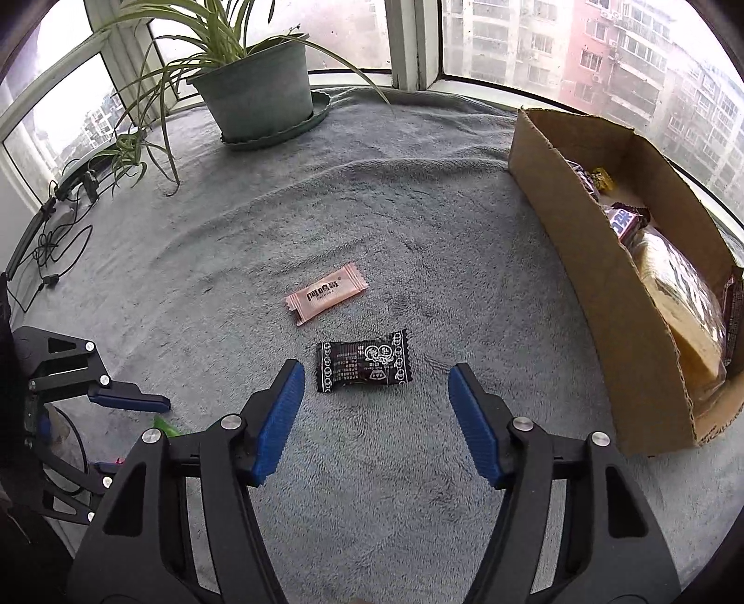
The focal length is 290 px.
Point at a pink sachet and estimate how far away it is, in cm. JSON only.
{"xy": [344, 282], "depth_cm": 17.1}
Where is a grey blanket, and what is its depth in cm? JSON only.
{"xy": [375, 506], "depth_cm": 10.9}
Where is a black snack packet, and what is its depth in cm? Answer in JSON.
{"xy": [381, 359], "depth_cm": 13.8}
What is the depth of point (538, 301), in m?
0.153
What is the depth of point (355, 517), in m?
0.106
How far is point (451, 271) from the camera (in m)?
0.170
